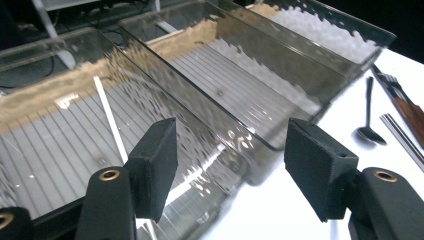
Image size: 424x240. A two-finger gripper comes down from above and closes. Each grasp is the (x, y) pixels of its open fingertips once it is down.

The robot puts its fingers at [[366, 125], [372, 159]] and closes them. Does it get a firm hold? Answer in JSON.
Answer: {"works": false, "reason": "slips"}

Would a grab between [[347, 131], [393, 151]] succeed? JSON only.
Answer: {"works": true}

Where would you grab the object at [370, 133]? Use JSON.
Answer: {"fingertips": [[349, 133], [391, 143]]}

